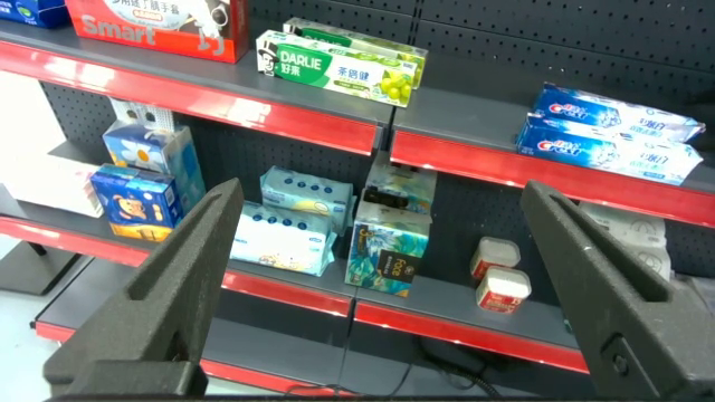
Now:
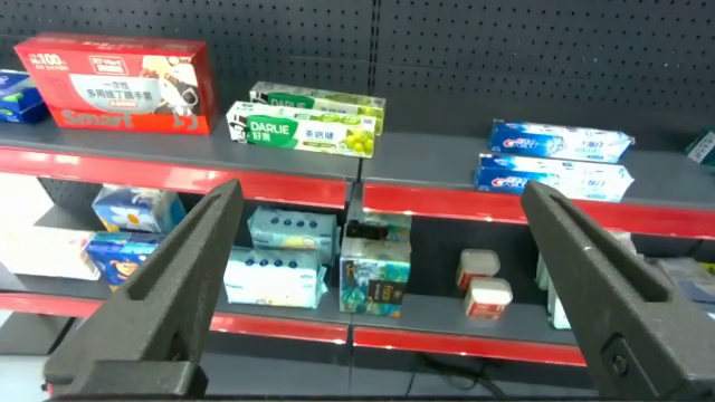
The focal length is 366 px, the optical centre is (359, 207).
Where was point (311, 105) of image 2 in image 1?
[347, 45]
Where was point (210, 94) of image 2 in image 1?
[241, 19]
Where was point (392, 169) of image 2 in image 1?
[428, 120]
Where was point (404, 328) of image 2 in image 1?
[411, 310]
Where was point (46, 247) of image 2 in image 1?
[51, 174]
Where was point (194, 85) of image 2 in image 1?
[226, 2]
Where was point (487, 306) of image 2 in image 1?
[502, 298]
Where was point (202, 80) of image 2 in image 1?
[235, 2]
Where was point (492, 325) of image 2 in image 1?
[504, 319]
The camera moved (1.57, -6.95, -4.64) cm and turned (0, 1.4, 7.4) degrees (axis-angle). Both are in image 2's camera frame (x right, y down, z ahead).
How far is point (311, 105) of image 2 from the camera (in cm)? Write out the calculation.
In image 1: (347, 45)
Lens distortion: small
Corrected for the turn = (347, 45) rotated by (0, -1.4, -7.4) degrees = (317, 48)
Shift in y = 48 - 105 = -57 px
Pixels from centre = 48 - 207 = -159 px
Depth = (focal length · move down - pixels from centre · move ahead) / shift = (366 · (-6.95) - (-159) · (-4.64)) / (-57) = (-2543.7 - 737.76) / (-57) = -3281.46 / (-57) = 57.6 cm
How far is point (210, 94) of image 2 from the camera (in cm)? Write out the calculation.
In image 1: (241, 19)
Lens distortion: small
Corrected for the turn = (241, 19) rotated by (0, -1.4, -7.4) degrees = (208, 35)
Shift in y = 35 - 94 = -59 px
Pixels from centre = 35 - 207 = -172 px
Depth = (focal length · move down - pixels from centre · move ahead) / shift = (366 · (-6.95) - (-172) · (-4.64)) / (-59) = (-2543.7 - 798.08) / (-59) = -3341.78 / (-59) = 56.6 cm
